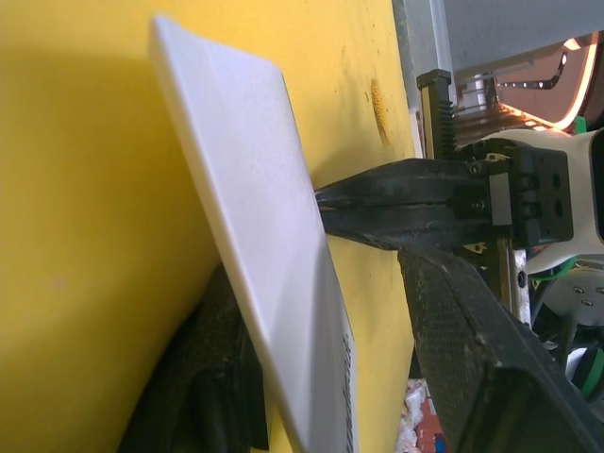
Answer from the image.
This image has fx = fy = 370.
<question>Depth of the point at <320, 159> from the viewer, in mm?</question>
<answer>Roughly 133 millimeters from the viewpoint.</answer>
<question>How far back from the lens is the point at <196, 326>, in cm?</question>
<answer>The depth is 6.3 centimeters.</answer>
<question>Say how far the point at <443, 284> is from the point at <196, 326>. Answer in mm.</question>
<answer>They're about 45 millimeters apart.</answer>
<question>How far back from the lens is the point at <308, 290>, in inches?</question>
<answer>Around 2.9 inches.</answer>
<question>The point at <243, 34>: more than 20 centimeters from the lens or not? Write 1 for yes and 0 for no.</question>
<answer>0</answer>
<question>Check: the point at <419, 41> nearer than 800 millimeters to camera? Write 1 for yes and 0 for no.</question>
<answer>1</answer>
